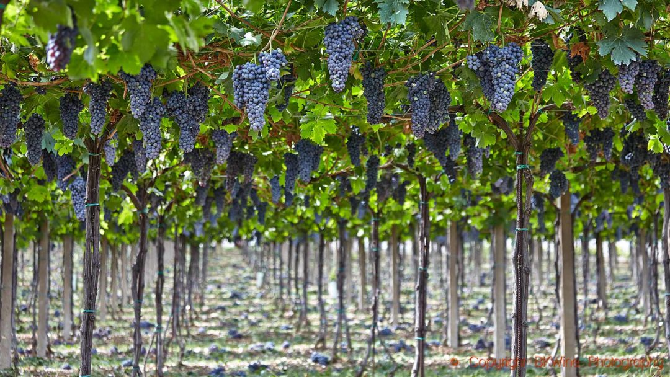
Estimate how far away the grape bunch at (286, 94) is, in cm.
476.6
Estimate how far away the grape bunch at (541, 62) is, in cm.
440.2
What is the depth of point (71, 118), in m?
4.648
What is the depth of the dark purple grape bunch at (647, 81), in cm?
413.7
